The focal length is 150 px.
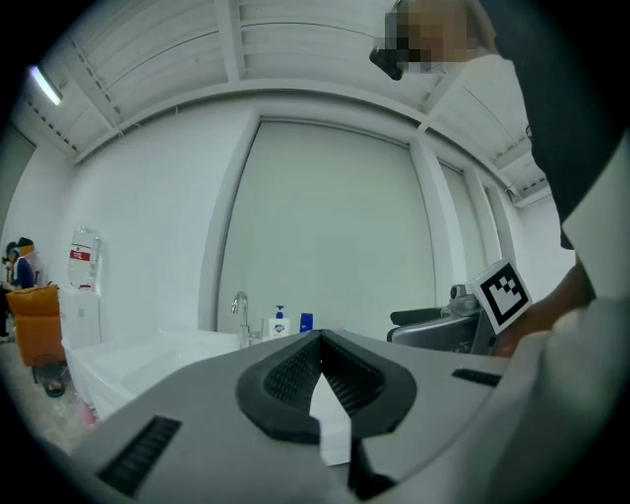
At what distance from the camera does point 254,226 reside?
861mm

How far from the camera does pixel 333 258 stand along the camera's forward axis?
0.89m

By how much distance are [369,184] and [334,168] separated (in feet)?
0.97

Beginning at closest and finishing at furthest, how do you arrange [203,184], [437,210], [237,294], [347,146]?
[237,294]
[203,184]
[437,210]
[347,146]

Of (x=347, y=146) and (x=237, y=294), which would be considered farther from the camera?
(x=347, y=146)

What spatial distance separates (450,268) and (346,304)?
80.4 cm

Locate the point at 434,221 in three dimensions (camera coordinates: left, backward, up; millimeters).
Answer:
(-950, -1011, 247)

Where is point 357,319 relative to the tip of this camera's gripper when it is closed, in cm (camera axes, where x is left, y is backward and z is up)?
(-23.6, -72.6, -35.3)

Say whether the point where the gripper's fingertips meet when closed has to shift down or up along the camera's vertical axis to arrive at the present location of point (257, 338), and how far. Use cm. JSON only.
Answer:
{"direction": "down", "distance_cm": 31.3}

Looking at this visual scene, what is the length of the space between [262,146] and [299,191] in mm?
549

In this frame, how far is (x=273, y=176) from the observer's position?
3.124 ft

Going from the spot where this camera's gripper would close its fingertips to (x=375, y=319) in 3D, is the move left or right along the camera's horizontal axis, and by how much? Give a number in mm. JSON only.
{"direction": "right", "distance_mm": 356}

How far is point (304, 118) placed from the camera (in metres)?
1.08

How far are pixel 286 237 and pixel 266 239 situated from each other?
0.12 meters

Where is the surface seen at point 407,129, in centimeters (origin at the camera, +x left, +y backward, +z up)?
(-88.0, -107.8, 121.2)

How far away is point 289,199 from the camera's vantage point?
931 mm

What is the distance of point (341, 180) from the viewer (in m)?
1.02

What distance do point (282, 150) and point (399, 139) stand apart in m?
1.19

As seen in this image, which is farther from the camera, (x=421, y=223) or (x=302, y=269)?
(x=421, y=223)

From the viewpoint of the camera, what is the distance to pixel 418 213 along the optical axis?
107.8cm

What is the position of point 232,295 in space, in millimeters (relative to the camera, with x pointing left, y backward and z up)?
(479, -757, -247)

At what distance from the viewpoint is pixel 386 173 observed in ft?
3.63

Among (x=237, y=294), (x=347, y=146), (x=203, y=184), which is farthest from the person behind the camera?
(x=347, y=146)

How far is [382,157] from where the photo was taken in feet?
3.77

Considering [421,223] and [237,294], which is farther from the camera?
[421,223]

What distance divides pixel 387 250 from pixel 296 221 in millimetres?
632

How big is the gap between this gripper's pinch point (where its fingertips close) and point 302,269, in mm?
748
